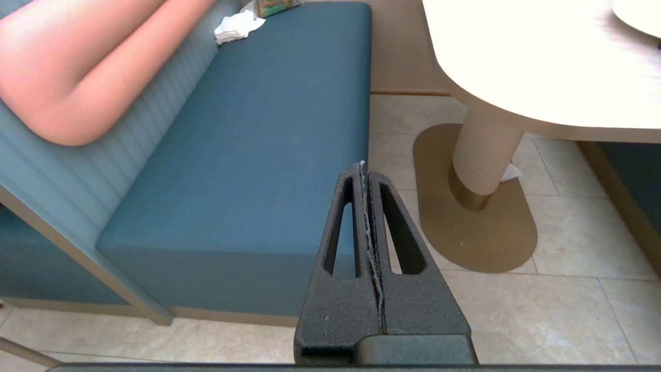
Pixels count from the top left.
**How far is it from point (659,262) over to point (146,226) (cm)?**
144.9 cm

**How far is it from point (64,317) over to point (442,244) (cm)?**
121.2 cm

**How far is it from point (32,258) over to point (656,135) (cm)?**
103.7 cm

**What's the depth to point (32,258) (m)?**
Somewhere near 0.684 m.

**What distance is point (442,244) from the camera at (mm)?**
1124 mm, roughly.

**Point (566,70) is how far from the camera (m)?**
The depth is 0.440 m.

